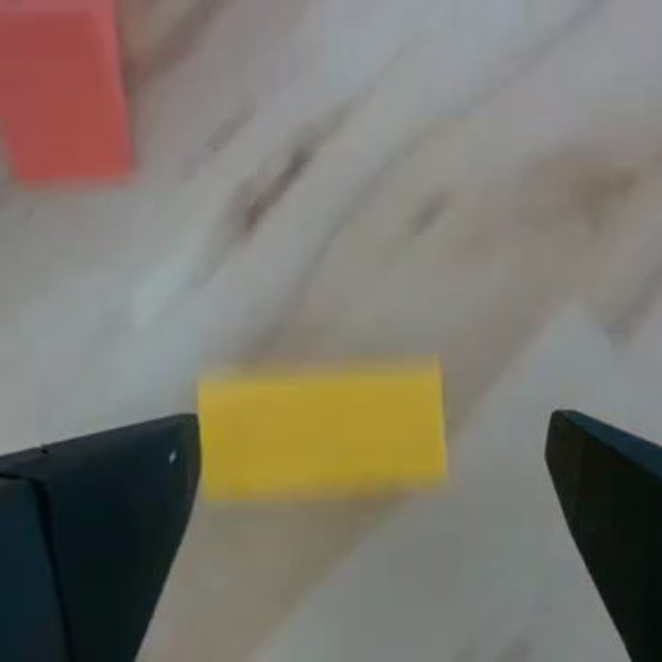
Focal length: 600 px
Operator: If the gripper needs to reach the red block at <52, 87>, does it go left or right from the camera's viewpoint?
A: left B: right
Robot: A
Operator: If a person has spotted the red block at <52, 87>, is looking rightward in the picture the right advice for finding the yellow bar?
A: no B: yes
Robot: B
